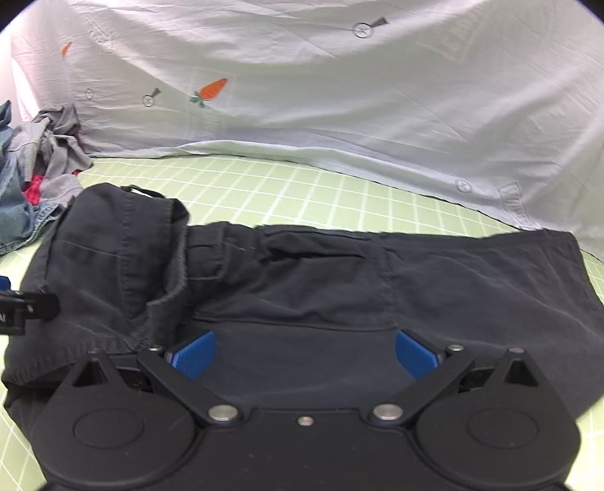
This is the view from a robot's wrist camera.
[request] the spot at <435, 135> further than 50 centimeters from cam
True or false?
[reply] False
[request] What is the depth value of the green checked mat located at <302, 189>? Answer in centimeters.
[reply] About 39.5 centimeters.
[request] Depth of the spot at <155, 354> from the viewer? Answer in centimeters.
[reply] Roughly 8.1 centimeters.
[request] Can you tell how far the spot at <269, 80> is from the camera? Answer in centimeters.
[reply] The spot at <269, 80> sits about 37.0 centimeters away.
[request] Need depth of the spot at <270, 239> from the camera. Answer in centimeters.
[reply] It's roughly 24.4 centimeters from the lens.
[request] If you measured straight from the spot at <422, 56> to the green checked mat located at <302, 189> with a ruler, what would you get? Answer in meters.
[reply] ~0.268 meters
